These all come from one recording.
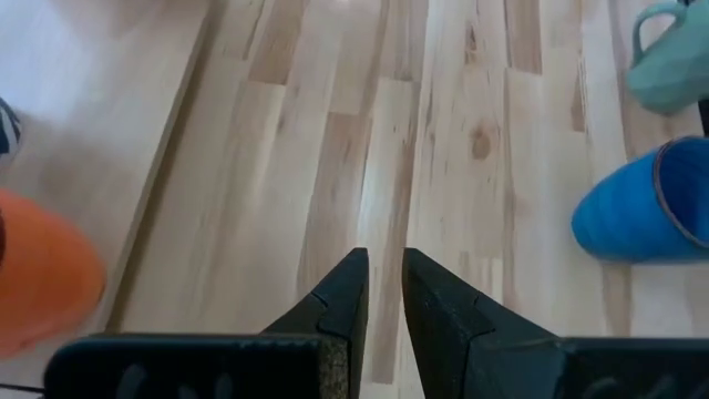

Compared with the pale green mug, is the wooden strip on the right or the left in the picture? Left.
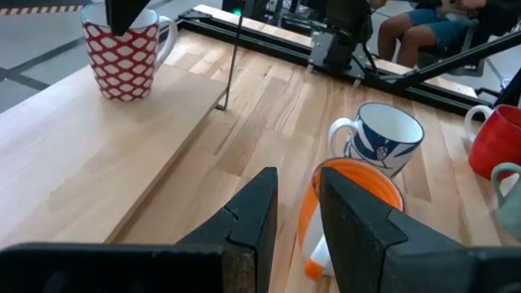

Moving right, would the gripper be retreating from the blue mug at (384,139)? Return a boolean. False
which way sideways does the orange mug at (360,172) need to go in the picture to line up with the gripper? Left.
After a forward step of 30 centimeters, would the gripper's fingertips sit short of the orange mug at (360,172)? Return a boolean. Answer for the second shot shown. False
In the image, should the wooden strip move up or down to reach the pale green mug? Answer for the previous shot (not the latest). Up.
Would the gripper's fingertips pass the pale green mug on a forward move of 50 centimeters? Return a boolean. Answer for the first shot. True
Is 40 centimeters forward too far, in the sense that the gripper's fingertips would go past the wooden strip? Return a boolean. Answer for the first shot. True
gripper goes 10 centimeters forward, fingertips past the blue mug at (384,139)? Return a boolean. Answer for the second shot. False
